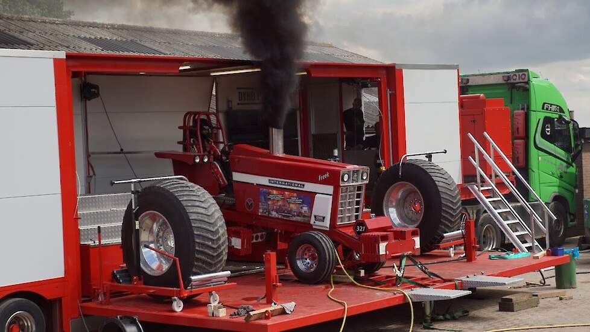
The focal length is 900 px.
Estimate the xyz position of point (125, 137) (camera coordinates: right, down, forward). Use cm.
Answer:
(-228, -39, 1220)

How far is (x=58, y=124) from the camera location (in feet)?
28.9

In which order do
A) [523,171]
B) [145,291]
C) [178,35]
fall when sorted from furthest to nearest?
[523,171]
[178,35]
[145,291]

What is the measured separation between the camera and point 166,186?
8.66 m

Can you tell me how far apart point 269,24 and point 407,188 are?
264 cm

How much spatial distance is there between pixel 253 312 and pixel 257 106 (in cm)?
654

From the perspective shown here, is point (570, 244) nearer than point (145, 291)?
No

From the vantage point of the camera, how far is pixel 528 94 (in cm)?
1606

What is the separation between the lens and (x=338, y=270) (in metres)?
10.0

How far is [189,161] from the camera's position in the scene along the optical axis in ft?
36.3

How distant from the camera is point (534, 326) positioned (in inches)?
361

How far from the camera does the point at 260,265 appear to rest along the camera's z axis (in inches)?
432

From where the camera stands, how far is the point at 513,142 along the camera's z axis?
52.9 ft

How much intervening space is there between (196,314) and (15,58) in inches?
115

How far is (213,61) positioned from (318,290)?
308cm

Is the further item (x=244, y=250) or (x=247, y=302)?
(x=244, y=250)

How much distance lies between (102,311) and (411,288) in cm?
304

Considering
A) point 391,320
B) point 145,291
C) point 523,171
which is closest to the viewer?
point 145,291

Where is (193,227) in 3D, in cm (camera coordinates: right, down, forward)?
(-93, 57, 833)

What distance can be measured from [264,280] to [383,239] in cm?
153

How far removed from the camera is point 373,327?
973cm

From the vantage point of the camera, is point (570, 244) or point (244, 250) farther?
point (570, 244)

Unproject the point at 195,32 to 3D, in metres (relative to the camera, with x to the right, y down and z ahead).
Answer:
(-1.57, -2.09, 14.19)
